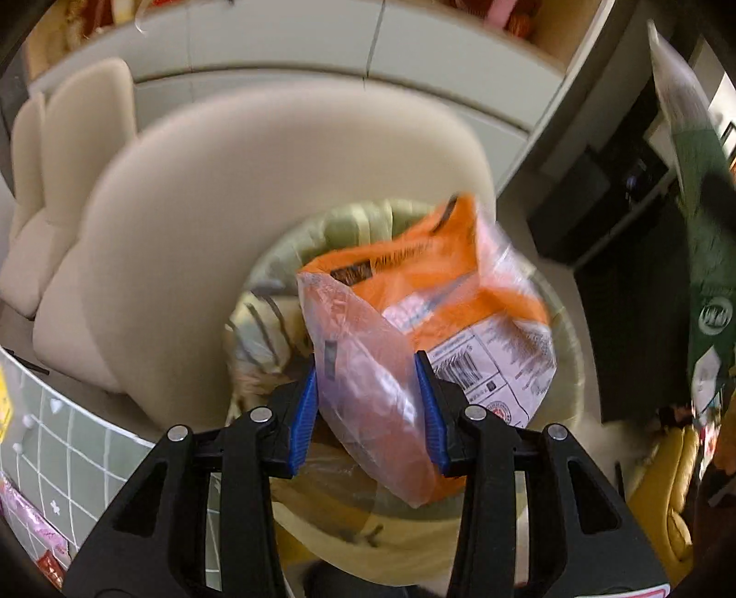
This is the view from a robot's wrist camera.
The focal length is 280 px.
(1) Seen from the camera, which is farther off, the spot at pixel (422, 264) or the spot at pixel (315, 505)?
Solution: The spot at pixel (422, 264).
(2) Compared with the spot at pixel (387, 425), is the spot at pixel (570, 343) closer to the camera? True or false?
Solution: False.
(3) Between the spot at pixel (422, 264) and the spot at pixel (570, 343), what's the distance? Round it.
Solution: 12cm.
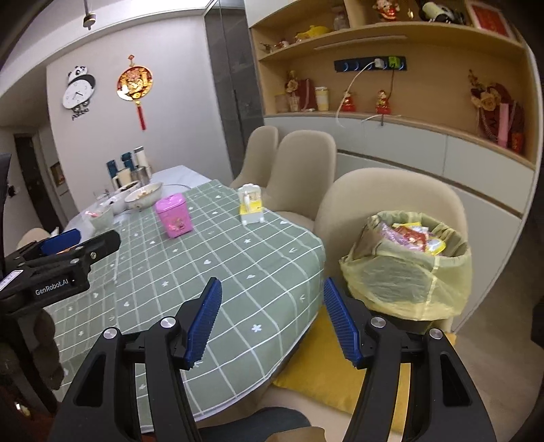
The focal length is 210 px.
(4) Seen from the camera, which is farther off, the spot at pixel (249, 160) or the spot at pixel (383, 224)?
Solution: The spot at pixel (249, 160).
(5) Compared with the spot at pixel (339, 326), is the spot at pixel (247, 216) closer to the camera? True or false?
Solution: False.
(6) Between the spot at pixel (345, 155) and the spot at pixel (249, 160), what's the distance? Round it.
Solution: 76cm.
